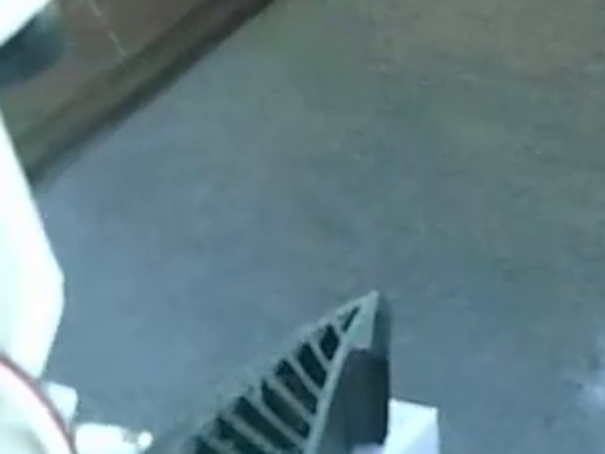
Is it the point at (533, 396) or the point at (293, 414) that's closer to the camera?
point at (293, 414)

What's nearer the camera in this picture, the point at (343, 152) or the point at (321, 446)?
point at (321, 446)

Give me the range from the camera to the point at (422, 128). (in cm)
48.4

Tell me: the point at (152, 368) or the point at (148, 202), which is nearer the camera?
point at (152, 368)

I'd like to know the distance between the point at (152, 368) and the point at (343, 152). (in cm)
14.6

